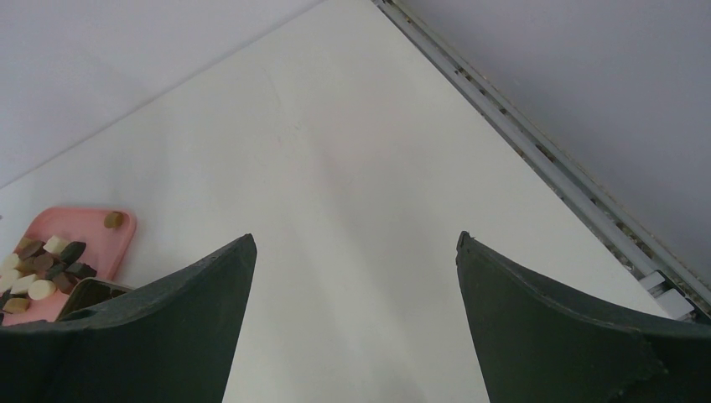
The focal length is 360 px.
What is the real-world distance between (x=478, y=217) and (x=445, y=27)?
1.085ft

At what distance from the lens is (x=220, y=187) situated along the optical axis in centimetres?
51.5

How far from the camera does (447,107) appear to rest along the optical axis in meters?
0.473

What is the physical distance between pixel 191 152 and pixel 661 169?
596 millimetres

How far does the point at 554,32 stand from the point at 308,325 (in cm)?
39.8

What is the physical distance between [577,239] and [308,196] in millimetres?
306

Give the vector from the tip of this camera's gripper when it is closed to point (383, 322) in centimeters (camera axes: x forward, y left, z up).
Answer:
(21.9, -2.7, -10.6)

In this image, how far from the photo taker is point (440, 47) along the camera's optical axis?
22.37 inches

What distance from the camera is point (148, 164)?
1.915 feet

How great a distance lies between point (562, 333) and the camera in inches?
2.85

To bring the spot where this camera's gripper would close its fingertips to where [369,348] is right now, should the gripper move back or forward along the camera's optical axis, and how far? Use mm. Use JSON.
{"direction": "forward", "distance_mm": 211}

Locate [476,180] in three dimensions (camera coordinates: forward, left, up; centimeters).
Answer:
(41.4, -13.5, 2.4)

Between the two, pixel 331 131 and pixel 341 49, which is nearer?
pixel 331 131

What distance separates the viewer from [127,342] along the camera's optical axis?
0.215 ft

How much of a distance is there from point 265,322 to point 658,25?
44.7 centimetres

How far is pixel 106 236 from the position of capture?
21.06 inches

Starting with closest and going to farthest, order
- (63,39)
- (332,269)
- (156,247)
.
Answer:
(332,269)
(156,247)
(63,39)

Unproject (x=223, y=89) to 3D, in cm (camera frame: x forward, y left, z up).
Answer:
(62.0, 23.3, 19.3)

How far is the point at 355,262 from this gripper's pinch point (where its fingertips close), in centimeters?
26.3

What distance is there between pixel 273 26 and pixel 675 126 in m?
0.613

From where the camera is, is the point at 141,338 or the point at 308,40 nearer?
the point at 141,338

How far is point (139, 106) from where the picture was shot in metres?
0.667

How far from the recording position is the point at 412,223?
41.1 cm

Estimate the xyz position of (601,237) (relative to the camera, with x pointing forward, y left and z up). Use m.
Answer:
(0.387, -0.262, -0.038)

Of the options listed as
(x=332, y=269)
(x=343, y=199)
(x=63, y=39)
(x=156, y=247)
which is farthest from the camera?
(x=63, y=39)

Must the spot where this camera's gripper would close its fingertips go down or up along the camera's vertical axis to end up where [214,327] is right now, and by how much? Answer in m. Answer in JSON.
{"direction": "down", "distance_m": 0.020}

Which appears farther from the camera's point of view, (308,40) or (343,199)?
(308,40)
